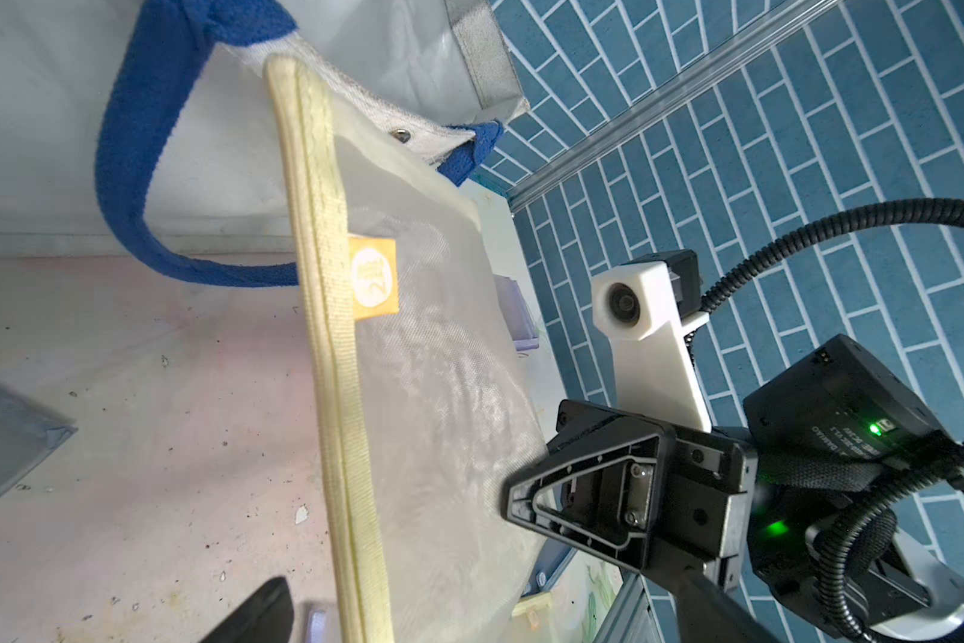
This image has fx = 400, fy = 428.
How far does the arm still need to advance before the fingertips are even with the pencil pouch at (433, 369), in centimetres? 6.2
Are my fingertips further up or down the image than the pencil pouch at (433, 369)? down
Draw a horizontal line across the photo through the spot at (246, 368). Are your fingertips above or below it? below
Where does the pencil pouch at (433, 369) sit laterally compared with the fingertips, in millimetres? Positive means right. -19
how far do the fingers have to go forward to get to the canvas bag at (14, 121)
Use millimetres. 107
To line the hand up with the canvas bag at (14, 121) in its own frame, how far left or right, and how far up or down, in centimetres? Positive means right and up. (-17.4, 9.1)
